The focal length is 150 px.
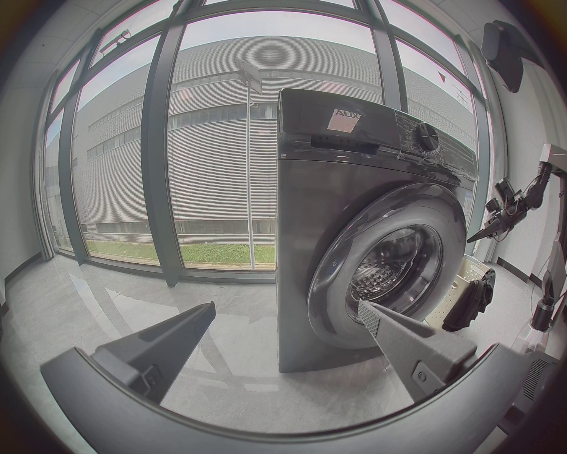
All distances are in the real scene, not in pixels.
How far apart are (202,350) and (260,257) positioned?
639 mm

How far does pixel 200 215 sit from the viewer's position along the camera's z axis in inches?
35.36

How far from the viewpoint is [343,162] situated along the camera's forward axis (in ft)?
0.74

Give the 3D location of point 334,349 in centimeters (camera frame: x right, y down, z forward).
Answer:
(16.0, 38.6, 38.7)

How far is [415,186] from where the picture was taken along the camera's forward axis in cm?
21.3

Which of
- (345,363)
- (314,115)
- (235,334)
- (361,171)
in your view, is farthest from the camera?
(235,334)

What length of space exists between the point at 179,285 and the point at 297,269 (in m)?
1.04

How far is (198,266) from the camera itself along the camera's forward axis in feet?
3.33

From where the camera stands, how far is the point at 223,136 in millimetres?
762

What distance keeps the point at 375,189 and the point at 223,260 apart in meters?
1.00

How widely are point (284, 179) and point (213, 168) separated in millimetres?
759

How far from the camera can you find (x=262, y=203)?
89.4 cm

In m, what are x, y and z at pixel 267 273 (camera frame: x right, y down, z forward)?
(-0.104, 0.323, 1.034)

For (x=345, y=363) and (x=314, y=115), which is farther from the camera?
(x=345, y=363)

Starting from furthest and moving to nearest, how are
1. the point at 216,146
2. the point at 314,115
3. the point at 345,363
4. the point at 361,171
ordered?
the point at 216,146
the point at 345,363
the point at 361,171
the point at 314,115

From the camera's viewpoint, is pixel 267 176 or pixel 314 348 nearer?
pixel 314 348

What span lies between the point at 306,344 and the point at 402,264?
37.7 centimetres

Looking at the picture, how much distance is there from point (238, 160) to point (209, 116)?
330 millimetres

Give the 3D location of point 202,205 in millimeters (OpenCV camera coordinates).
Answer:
(-499, -132, 879)

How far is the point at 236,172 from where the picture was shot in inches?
32.69

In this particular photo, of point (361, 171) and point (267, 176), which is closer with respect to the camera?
point (361, 171)

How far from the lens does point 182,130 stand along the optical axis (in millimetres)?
727

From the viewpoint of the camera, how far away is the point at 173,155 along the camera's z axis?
76.9 centimetres
